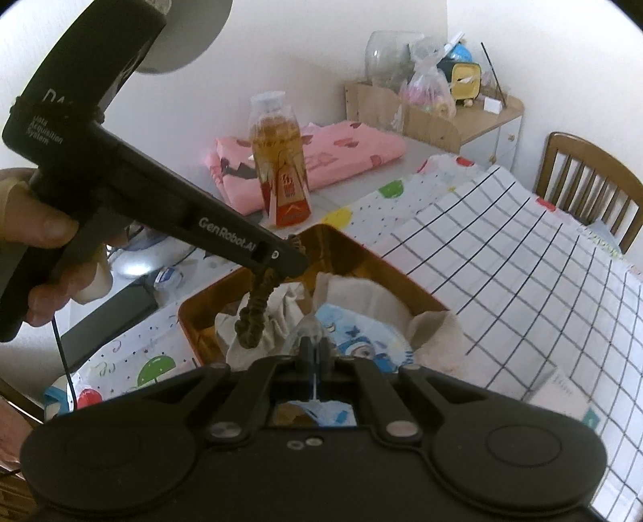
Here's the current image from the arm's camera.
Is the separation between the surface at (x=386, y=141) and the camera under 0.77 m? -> yes
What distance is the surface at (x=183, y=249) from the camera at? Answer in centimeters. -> Somewhere near 40.4 cm.
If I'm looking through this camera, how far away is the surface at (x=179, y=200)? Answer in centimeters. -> About 10.1 cm from the camera.
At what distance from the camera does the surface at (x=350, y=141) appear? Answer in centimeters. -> That's 57.5 cm.
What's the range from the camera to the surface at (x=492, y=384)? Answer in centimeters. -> I'd estimate 23.7 cm.
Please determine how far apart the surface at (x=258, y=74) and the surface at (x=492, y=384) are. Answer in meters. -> roughly 0.701 m
